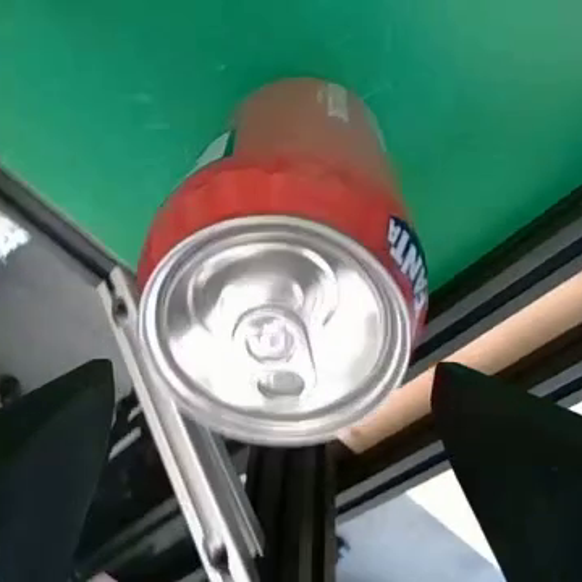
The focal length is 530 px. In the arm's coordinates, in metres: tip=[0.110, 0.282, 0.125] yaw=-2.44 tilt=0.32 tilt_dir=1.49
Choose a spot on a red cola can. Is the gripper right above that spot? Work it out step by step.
Red cola can: at (283, 264)
Where the gripper would land: (277, 367)
Error right in the image ≈ -0.001 m
Error up in the image ≈ 0.024 m
Image right, in the arm's axes = (cos(yaw), sin(yaw)) = (cos(-2.44), sin(-2.44)) = (-0.764, -0.645)
Image up, in the arm's axes = (-sin(yaw), cos(yaw)) = (0.645, -0.764)
Move = error right * image right + error up * image up = -0.001 * (-0.764, -0.645) + 0.024 * (0.645, -0.764) = (0.016, -0.018) m
New position = tip + move = (0.110, 0.282) + (0.016, -0.018) = (0.126, 0.264) m
Distance to move = sqrt(0.016^2 + (-0.018)^2) = 0.024 m
Lined up (within 0.02 m)? 0.024 >= 0.02, so no
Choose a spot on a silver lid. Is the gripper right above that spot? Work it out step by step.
Silver lid: at (277, 324)
Where the gripper would land: (277, 367)
Error right in the image ≈ -0.001 m
Error up in the image ≈ 0.011 m
Image right, in the arm's axes = (cos(yaw), sin(yaw)) = (cos(-2.44), sin(-2.44)) = (-0.764, -0.645)
Image up, in the arm's axes = (-sin(yaw), cos(yaw)) = (0.645, -0.764)
Move = error right * image right + error up * image up = -0.001 * (-0.764, -0.645) + 0.011 * (0.645, -0.764) = (0.008, -0.008) m
New position = tip + move = (0.110, 0.282) + (0.008, -0.008) = (0.118, 0.274) m
Distance to move = sqrt(0.008^2 + (-0.008)^2) = 0.011 m
Lined up (within 0.02 m)? 0.011 < 0.02, so yes
